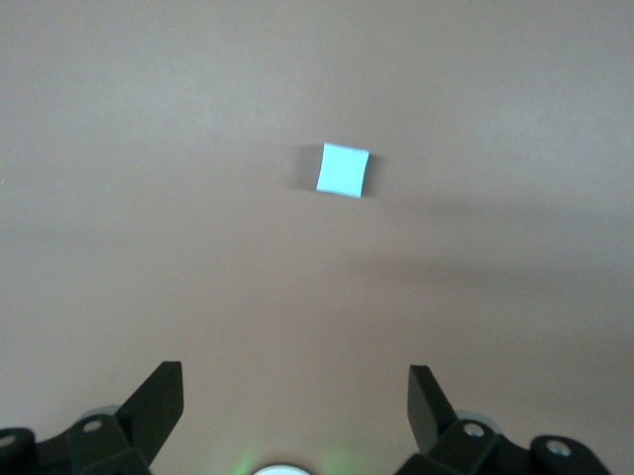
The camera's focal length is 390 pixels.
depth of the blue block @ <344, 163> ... 492 mm.
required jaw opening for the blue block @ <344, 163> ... 56 mm.
